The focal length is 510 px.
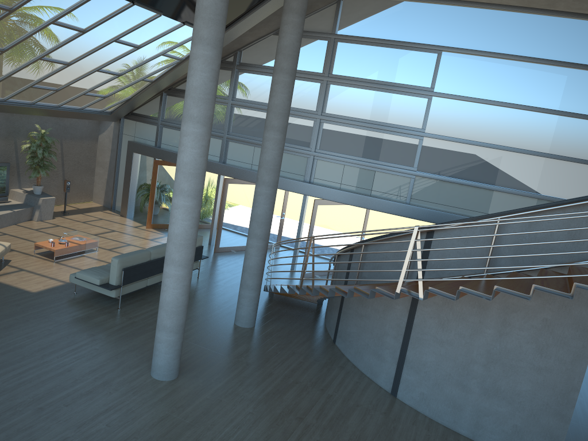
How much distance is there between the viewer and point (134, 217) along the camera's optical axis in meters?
15.5

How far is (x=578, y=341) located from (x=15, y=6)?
369 inches

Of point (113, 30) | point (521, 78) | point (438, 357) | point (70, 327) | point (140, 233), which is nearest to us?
point (438, 357)

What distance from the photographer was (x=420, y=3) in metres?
11.1

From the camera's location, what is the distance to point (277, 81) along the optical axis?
8.20 metres

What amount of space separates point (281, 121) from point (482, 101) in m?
5.06

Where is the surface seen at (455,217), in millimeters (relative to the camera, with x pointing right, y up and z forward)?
(3534, 57, 11173)

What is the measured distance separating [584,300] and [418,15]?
7510mm

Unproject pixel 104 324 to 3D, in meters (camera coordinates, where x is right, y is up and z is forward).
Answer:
(-3.05, -1.68, 8.21)

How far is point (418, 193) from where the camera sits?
11.6m

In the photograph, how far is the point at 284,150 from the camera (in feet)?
41.5

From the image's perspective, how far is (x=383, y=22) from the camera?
37.3ft

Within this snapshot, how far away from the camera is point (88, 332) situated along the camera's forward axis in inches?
310

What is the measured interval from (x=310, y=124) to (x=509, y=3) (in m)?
5.33

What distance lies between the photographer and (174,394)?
661cm

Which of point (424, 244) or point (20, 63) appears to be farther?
point (20, 63)

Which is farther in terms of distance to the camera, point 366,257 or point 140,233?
point 140,233

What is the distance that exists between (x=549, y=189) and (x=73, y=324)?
967 centimetres

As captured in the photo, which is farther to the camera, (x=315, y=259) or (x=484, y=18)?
(x=315, y=259)

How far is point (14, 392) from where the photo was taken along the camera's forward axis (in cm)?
609

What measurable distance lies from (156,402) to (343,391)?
266 centimetres

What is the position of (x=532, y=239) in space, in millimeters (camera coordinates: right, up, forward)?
(2880, -226, 6161)

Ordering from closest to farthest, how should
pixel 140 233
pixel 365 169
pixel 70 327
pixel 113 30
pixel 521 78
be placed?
pixel 70 327
pixel 113 30
pixel 521 78
pixel 365 169
pixel 140 233
